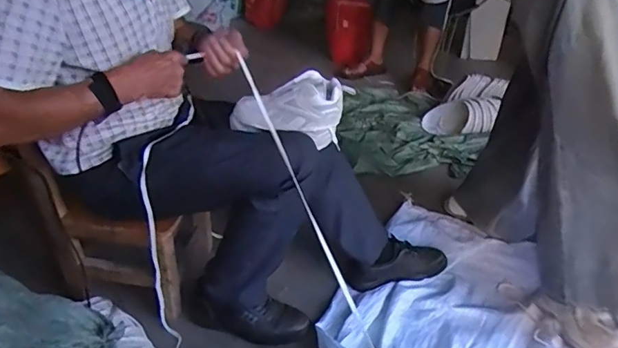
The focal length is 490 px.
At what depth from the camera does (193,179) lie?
111.5 centimetres

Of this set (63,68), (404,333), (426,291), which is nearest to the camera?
(63,68)

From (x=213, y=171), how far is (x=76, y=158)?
0.342 meters

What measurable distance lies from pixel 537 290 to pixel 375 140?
3.433 ft

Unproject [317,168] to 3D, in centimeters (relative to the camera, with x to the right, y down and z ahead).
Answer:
(1.8, -1.1, 104.4)

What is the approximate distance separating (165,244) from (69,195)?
0.269 meters

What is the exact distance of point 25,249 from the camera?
1.354 m

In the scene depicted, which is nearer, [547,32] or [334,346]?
[547,32]

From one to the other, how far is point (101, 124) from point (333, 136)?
1.665 ft

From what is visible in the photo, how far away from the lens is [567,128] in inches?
37.81

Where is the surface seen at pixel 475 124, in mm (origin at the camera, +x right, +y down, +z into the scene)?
(745, -221, 2182)

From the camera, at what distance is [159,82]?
1014 millimetres

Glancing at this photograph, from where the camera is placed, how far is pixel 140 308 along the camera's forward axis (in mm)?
1313

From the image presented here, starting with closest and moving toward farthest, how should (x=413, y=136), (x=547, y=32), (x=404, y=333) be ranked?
(x=547, y=32) < (x=404, y=333) < (x=413, y=136)

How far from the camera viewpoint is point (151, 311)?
1303 mm

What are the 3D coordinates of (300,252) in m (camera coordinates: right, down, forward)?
(-0.022, 0.210, 1.315)

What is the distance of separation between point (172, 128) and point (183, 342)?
0.553 m

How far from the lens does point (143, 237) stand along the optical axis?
4.050ft

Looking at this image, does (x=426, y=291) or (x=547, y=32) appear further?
(x=426, y=291)

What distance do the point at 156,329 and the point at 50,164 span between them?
1.649ft

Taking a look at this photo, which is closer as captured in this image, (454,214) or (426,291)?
(426,291)

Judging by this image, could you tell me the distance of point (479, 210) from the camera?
153.3 cm

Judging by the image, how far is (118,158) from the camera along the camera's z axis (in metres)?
1.059
